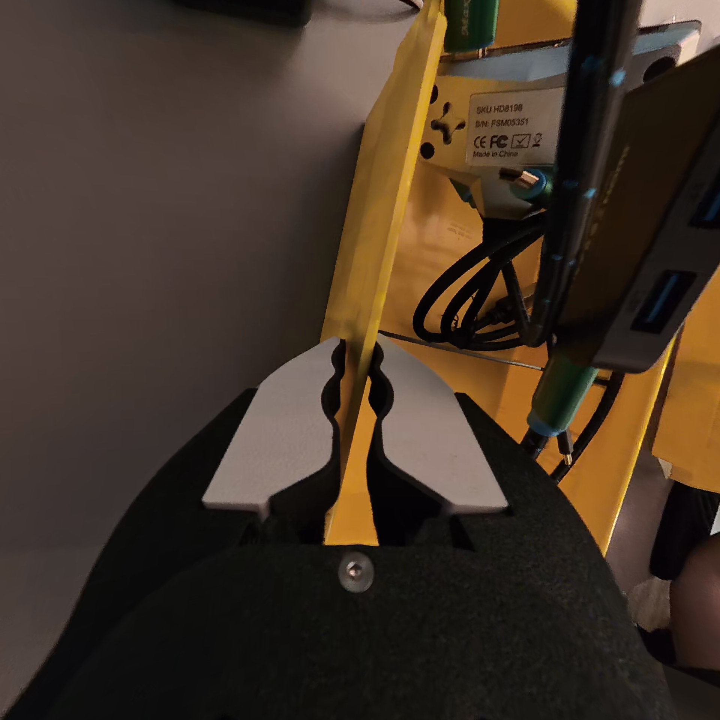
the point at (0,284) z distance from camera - 15 cm
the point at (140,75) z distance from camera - 15 cm
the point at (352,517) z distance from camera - 23 cm
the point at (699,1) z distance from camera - 29 cm
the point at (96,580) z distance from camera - 5 cm
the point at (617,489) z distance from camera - 21 cm
